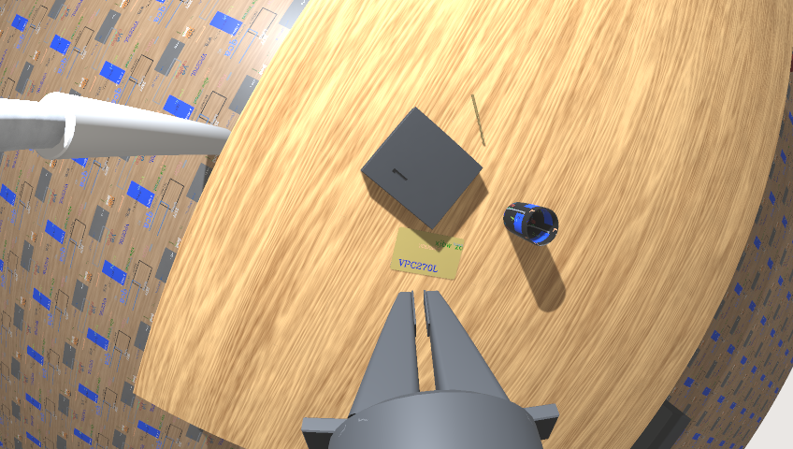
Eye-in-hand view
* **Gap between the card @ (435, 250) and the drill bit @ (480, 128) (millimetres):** 121 mm
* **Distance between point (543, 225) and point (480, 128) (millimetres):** 144 mm
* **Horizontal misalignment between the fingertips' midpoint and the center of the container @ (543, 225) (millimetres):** 194 mm
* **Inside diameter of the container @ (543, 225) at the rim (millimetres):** 42 mm
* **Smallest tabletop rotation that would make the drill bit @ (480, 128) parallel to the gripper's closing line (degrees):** 78°
